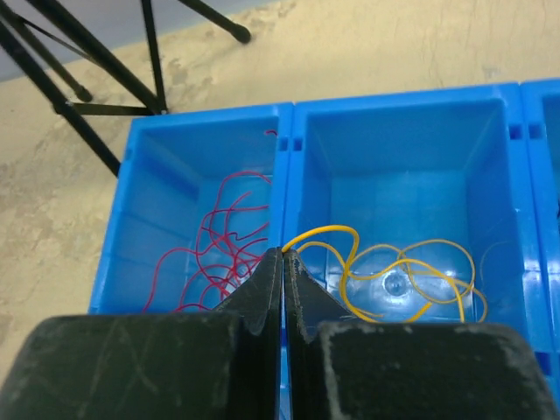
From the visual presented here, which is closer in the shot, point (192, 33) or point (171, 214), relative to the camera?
point (171, 214)

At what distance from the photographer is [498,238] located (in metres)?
0.231

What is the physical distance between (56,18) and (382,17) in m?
0.336

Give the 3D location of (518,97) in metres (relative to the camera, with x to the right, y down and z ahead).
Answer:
(0.149, -0.076, 0.219)

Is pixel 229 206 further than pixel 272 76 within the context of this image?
No

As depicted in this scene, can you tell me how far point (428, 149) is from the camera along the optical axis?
11.33 inches

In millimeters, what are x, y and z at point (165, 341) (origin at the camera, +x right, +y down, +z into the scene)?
(-11, 12, 32)

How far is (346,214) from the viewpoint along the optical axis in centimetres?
34.1

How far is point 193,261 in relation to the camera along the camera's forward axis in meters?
0.370

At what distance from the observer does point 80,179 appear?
458 millimetres

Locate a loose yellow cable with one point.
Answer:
(406,262)

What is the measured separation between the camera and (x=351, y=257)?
0.327 metres

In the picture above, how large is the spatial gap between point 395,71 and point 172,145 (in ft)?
0.824

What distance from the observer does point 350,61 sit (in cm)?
39.6

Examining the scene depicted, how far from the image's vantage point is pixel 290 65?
0.418 metres

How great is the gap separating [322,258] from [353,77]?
0.695 feet

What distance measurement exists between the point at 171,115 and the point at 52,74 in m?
0.393

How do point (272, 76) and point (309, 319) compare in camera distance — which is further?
point (272, 76)
